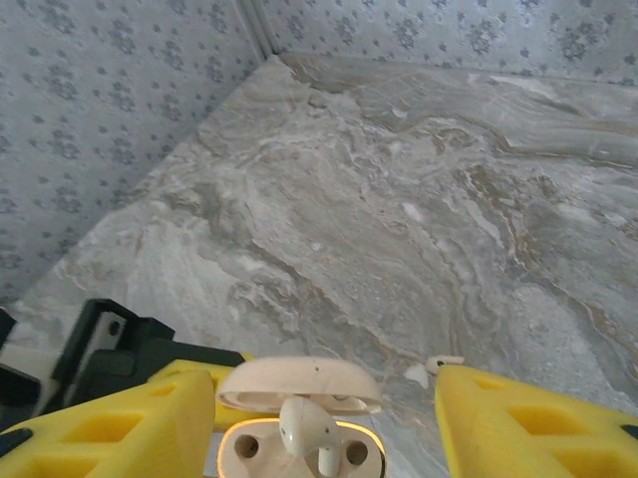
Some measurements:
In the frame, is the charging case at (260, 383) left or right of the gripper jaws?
left
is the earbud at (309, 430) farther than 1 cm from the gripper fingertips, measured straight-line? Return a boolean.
true
